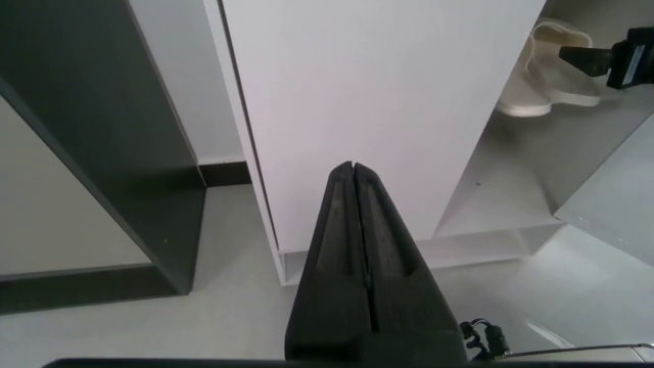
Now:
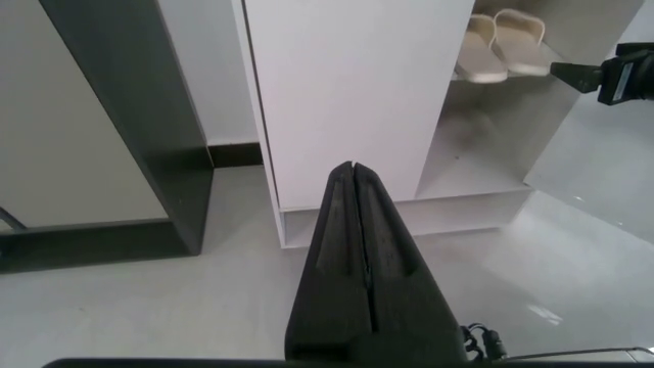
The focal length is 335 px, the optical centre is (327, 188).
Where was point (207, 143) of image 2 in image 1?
[198, 162]
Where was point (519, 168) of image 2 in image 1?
[551, 200]
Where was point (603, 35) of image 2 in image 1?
out of view
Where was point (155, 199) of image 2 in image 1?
[135, 245]
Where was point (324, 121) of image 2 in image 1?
[330, 165]
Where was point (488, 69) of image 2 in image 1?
[527, 99]
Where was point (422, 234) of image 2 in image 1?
[439, 267]
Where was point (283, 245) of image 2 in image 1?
[283, 282]
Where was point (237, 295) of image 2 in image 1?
[232, 341]
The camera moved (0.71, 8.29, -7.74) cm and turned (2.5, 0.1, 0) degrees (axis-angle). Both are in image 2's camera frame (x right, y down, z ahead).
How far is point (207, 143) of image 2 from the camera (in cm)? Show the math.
Match in image 1: (198, 162)
Lens distortion: small
With the camera's turn undone = (198, 162) rotated by (-2.5, -0.1, 0) degrees = (198, 177)
Disparity in y = 177 - 143 = 34 px
Pixels from centre = 177 - 188 = -11 px
Depth = (focal length · move down - pixels from centre · move ahead) / disparity = (335 · 8.29 - (-11) · (-7.74)) / 34 = (2777.15 - 85.14) / 34 = 2692.01 / 34 = 79.2 cm
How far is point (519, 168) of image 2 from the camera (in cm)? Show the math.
Match in image 1: (551, 200)
Lens distortion: small
With the camera's turn undone = (551, 200) rotated by (-2.5, -0.1, 0) degrees = (551, 215)
Disparity in y = 215 - 168 = 47 px
Pixels from centre = 215 - 188 = 27 px
Depth = (focal length · move down - pixels from centre · move ahead) / disparity = (335 · 8.29 - 27 · (-7.74)) / 47 = (2777.15 - (-208.98)) / 47 = 2986.13 / 47 = 63.5 cm
